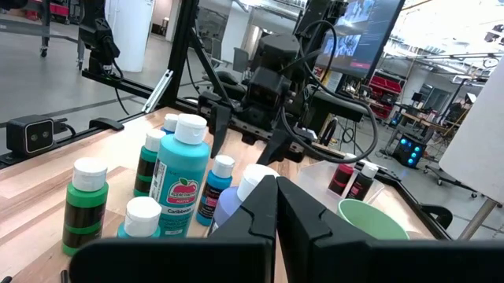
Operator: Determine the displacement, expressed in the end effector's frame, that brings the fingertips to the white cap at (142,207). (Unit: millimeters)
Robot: In the end effector's own frame, reaching the white cap at (142,207) takes a move of 100 mm left, 66 mm down and 79 mm forward.
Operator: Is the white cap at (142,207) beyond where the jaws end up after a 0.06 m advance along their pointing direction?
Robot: Yes.
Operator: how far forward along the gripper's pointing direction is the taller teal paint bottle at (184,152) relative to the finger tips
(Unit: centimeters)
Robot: 12.2 cm from the fingertips.
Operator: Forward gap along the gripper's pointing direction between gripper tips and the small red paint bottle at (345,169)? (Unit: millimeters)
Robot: Close to 369 mm.
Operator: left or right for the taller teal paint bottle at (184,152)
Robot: Easy: left.
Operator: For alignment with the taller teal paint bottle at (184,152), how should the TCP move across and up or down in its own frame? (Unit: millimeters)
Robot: The gripper should go 73 mm left and 35 mm down.
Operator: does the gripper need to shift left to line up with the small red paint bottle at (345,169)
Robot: No.
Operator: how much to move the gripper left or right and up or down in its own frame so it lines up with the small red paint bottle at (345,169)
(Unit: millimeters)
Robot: To line the gripper up with the small red paint bottle at (345,169) in its own frame, it should move 176 mm right and 176 mm down.
